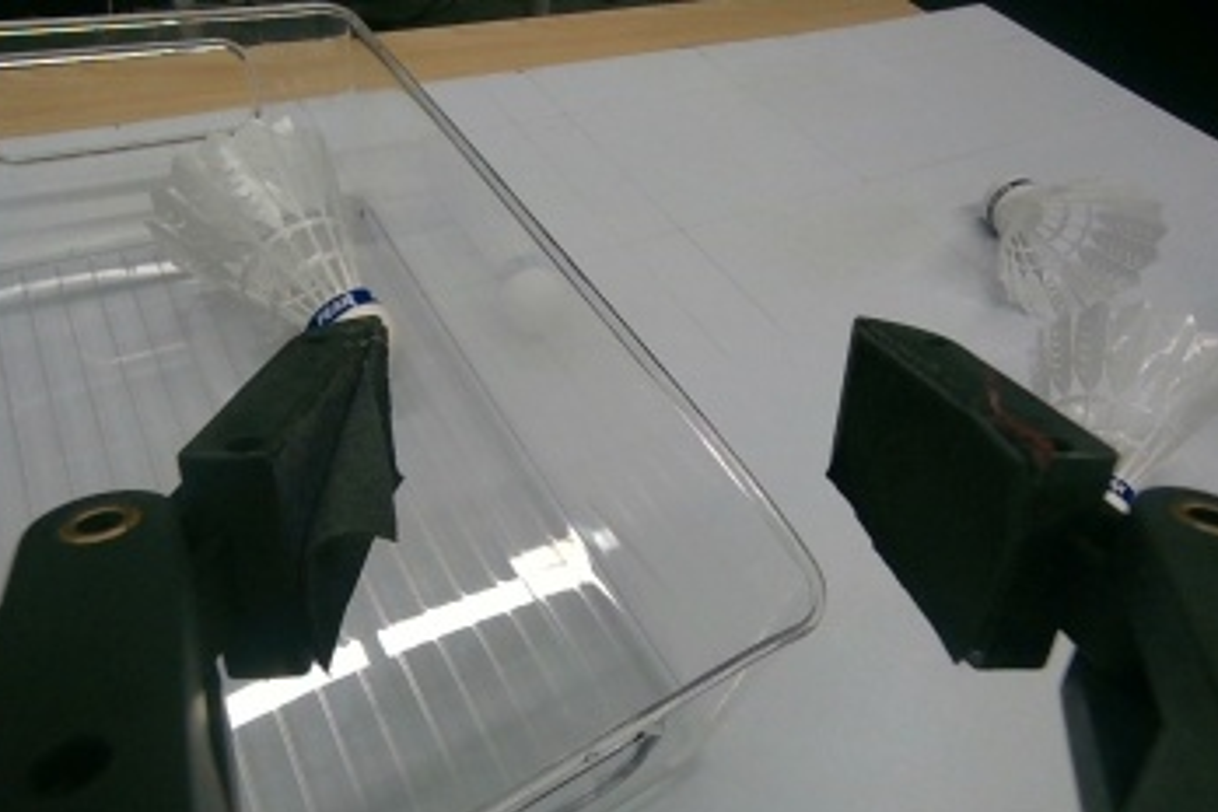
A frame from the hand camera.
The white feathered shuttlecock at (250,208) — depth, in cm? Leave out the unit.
23.0
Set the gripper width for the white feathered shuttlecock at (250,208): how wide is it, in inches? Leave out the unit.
2.1
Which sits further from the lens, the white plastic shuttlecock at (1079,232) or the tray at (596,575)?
white plastic shuttlecock
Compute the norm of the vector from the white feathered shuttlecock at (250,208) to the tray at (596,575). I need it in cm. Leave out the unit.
15.2
